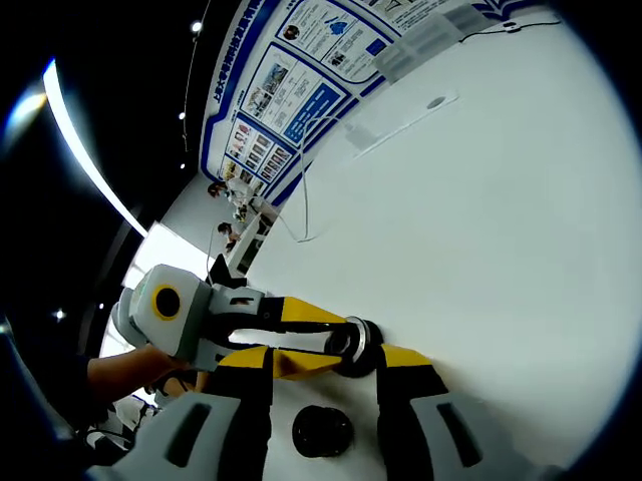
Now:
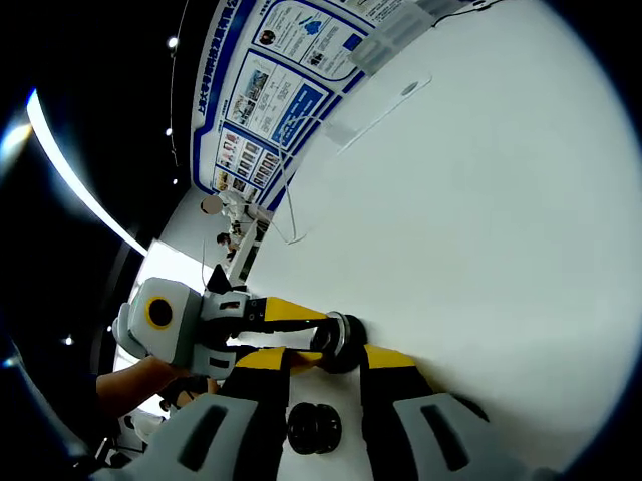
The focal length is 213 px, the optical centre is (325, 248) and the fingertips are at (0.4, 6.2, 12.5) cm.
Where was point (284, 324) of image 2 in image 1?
[301, 325]
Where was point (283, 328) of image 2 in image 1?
[297, 329]
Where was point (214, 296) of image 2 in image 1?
[225, 290]
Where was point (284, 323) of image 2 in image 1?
[302, 324]
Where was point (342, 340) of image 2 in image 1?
[362, 346]
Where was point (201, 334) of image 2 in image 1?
[207, 328]
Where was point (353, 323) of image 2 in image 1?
[372, 329]
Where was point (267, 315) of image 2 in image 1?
[284, 315]
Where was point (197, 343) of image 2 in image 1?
[202, 337]
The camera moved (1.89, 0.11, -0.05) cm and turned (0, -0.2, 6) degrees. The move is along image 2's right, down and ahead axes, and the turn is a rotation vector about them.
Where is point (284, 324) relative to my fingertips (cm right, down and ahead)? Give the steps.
In image 1: (301, 325)
Lens distortion: too large to triangulate
Estimated depth: about 14.3 cm
Right of the camera: about -2.9 cm
Down from the camera: about 5.4 cm
From the fingertips = (right, down, depth) - fingertips = (-2.9, 5.4, 14.3) - (0.4, 6.2, 12.5) = (-3.3, -0.8, 1.8) cm
Between the fingers? no
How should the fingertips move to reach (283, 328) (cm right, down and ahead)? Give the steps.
In image 1: (297, 329)
Lens distortion: too large to triangulate
Estimated depth: about 14.7 cm
Right of the camera: about -3.1 cm
Down from the camera: about 5.9 cm
From the fingertips = (right, down, depth) - fingertips = (-3.1, 5.9, 14.7) - (0.4, 6.2, 12.5) = (-3.5, -0.3, 2.2) cm
Between the fingers? no
